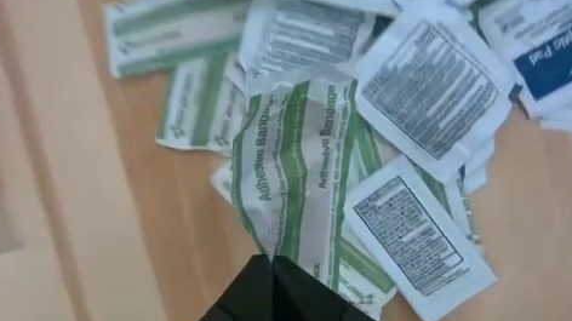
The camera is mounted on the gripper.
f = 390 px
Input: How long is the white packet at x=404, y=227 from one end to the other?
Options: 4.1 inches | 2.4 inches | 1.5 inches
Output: 2.4 inches
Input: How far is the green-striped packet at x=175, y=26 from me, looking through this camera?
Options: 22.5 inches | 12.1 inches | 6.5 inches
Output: 6.5 inches
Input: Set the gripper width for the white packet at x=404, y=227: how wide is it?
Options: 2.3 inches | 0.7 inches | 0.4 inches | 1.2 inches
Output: 1.2 inches
